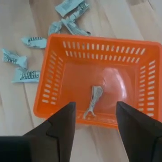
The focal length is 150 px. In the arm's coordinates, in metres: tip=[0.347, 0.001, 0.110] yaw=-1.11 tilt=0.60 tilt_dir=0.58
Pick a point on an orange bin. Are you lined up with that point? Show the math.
Orange bin: pixel (54, 77)
Where the gripper would land, going straight down: (95, 113)
Gap right in the picture ~ -0.061 m
Gap up in the picture ~ 0.051 m
Picture right, in the arm's axes = (cos(yaw), sin(yaw)) = (cos(-1.11), sin(-1.11)) = (0.445, -0.896)
Picture up, in the arm's axes = (-sin(yaw), cos(yaw)) = (0.896, 0.445)
Move = gap right * picture right + gap up * picture up = -0.061 * (0.445, -0.896) + 0.051 * (0.896, 0.445) = (0.019, 0.077) m
Goal = tip + move = (0.347, 0.001) + (0.019, 0.077) = (0.366, 0.078) m
Distance to move = sqrt(0.019**2 + 0.077**2) = 0.079 m
Lined up (within 0.02 m)? 0.079 >= 0.02, so no
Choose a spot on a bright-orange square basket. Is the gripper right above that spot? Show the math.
Bright-orange square basket: pixel (100, 78)
Where the gripper would land, going straight down: (95, 113)
Gap right in the picture ~ 0.009 m
Gap up in the picture ~ 0.055 m
Picture right, in the arm's axes = (cos(yaw), sin(yaw)) = (cos(-1.11), sin(-1.11)) = (0.445, -0.896)
Picture up, in the arm's axes = (-sin(yaw), cos(yaw)) = (0.896, 0.445)
Move = gap right * picture right + gap up * picture up = 0.009 * (0.445, -0.896) + 0.055 * (0.896, 0.445) = (0.053, 0.016) m
Goal = tip + move = (0.347, 0.001) + (0.053, 0.016) = (0.400, 0.017) m
Distance to move = sqrt(0.053**2 + 0.016**2) = 0.055 m
Lined up (within 0.02 m)? 0.055 >= 0.02, so no
